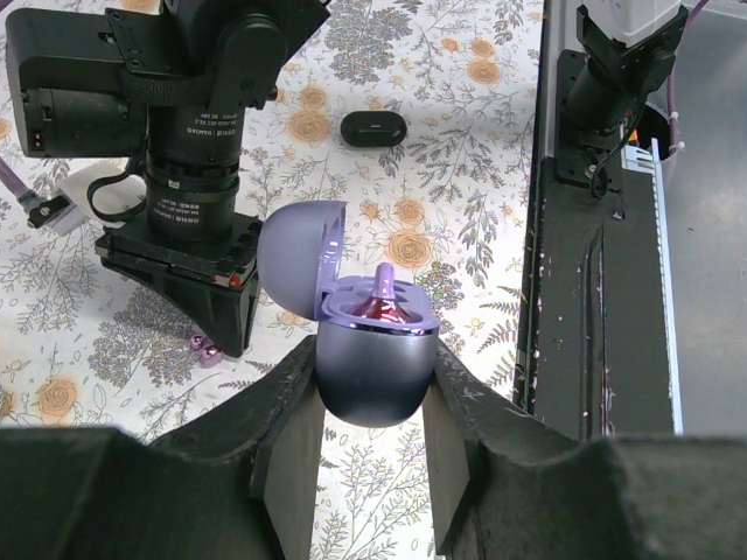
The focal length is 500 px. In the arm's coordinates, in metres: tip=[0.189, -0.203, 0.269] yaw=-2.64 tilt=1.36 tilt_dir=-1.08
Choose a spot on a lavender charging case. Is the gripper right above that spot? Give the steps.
Lavender charging case: at (376, 355)
Spot straight below the gripper: (373, 348)
Offset right in the image ≈ -0.003 m
Offset up in the image ≈ -0.018 m
Image right, in the arm's axes = (cos(yaw), sin(yaw)) = (cos(-2.64), sin(-2.64)) = (-0.877, -0.481)
Image up, in the arm's axes = (-sin(yaw), cos(yaw)) = (0.481, -0.877)
Move = offset right × image right + offset up × image up = -0.003 × (-0.877, -0.481) + (-0.018) × (0.481, -0.877) = (-0.006, 0.017) m
Target = tip + move = (0.189, -0.203) + (-0.006, 0.017) = (0.183, -0.186) m
Length of the move = √((-0.006)² + 0.017²) = 0.018 m
Lined up (within 0.02 m)? 0.018 < 0.02, so yes
